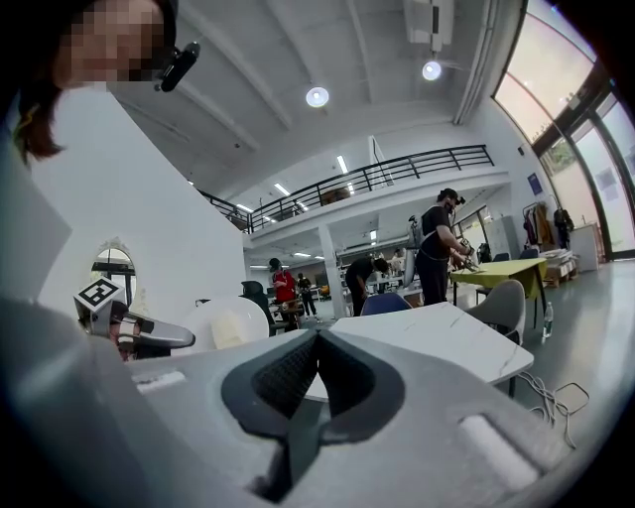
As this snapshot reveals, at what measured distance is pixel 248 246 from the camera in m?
4.035

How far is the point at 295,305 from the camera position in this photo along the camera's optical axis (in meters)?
2.311

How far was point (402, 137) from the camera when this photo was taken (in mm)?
3353

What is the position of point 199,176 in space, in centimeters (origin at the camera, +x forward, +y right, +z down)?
(456.8, -475.2, -315.9)

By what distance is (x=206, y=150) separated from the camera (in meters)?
3.767

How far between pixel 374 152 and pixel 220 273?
17.723 feet

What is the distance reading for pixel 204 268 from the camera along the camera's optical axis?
1.441 meters

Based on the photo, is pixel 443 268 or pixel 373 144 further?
pixel 373 144

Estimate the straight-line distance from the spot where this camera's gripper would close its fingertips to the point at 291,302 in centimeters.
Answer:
228.2

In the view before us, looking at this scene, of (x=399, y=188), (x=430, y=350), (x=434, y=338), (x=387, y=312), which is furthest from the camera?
(x=399, y=188)

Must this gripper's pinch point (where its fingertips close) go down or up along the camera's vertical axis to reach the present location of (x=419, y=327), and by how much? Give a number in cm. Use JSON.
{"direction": "down", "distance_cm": 25.8}

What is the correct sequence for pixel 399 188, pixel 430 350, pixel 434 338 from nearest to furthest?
1. pixel 430 350
2. pixel 434 338
3. pixel 399 188

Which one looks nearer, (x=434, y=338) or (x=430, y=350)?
(x=430, y=350)

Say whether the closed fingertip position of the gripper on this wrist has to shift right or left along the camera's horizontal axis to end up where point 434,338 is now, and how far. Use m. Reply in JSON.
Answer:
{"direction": "right", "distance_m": 0.413}

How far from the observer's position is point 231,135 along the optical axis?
358.9cm

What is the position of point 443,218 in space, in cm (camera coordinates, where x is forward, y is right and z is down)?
(119.1, 118.9, -36.0)

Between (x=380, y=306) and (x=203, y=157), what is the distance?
6.690 m

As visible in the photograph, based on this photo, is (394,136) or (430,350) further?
(394,136)

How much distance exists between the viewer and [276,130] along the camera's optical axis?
3843mm

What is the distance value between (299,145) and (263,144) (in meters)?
1.230

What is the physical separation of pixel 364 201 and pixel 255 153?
4089 millimetres

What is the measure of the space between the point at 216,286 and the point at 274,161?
455.9cm

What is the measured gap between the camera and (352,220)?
12.131 feet

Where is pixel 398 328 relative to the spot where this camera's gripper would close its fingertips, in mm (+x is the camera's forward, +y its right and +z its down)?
(490, 362, 279)

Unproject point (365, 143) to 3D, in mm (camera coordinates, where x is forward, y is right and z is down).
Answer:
(4407, 1591, -3945)

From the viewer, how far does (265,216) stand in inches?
173.50

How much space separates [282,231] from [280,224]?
0.628ft
